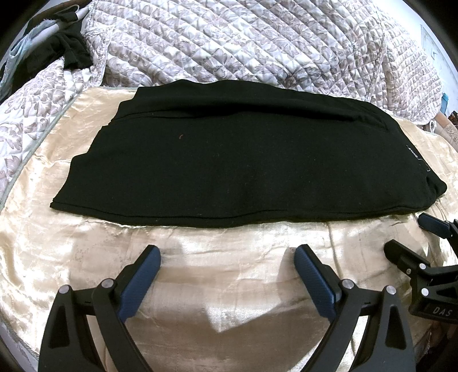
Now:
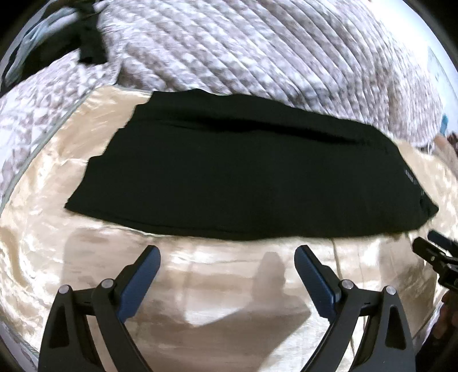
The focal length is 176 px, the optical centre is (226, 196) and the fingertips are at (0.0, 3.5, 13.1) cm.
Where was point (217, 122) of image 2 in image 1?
[201, 108]
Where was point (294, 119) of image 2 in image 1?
[285, 98]
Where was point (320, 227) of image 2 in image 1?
[314, 211]
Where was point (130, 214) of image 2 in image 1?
[109, 207]
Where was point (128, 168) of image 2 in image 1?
[109, 163]
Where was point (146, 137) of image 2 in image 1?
[129, 131]
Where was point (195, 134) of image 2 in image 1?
[178, 123]
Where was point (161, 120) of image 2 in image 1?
[145, 113]
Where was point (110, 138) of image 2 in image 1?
[95, 136]
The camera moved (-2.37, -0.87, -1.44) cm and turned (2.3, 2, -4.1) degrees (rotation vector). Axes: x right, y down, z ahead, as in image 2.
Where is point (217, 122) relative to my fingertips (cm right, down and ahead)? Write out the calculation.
In image 1: (201, 108)
Lens distortion: too large to triangulate
Depth ~ 24.6 cm
Right of the camera ~ -1.4 cm
Down from the camera ~ -11.0 cm
From the fingertips = (right, down, depth) - fingertips = (-1.4, -11.0, 24.6) - (0.0, 3.5, 13.1) = (-1.4, -14.5, 11.5) cm
Is that point where the fingertips would close? no
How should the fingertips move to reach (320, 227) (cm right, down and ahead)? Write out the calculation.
In image 1: (314, 211)
Lens distortion: too large to triangulate
Depth ~ 14.1 cm
Right of the camera ~ 8.4 cm
Down from the camera ~ 2.8 cm
From the fingertips = (right, down, depth) - fingertips = (8.4, 2.8, 14.1) - (0.0, 3.5, 13.1) = (8.4, -0.7, 1.0) cm
Is that point where the fingertips would close? no
